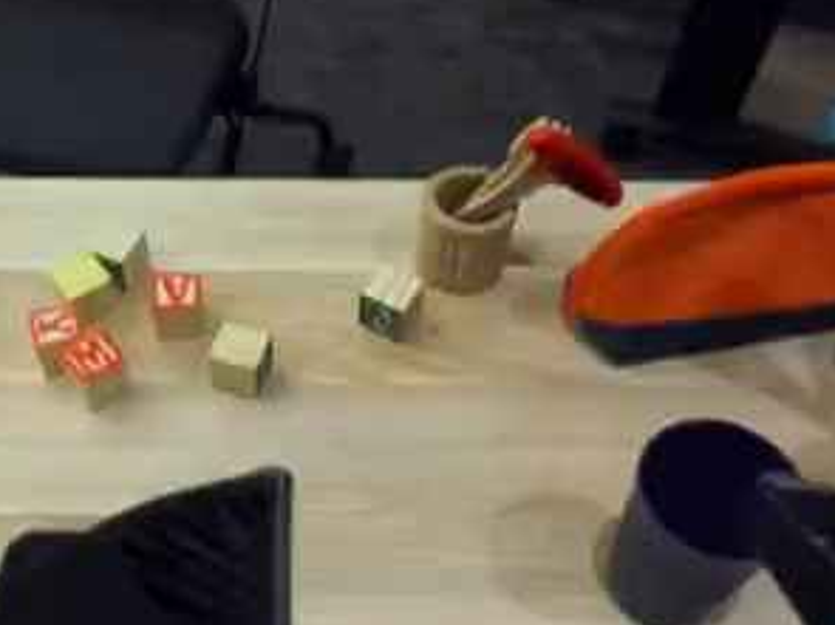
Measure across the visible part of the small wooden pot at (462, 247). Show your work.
Actual size ≈ 8.0 cm
Opposite edges: (460, 293), (471, 166)
Size in pixels = √((471 - 460)² + (293 - 166)²) = 127 px
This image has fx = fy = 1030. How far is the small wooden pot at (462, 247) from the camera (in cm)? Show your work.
Distance from the camera = focal length · actual size / size in pixels = 1030 · 8.0 / 127 = 64.9 cm
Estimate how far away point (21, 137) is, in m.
1.384
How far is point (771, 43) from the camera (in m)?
1.950
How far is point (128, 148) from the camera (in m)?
1.369
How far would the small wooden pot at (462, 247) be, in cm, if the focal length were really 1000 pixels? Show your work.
Distance from the camera = focal length · actual size / size in pixels = 1000 · 8.0 / 127 = 63.0 cm
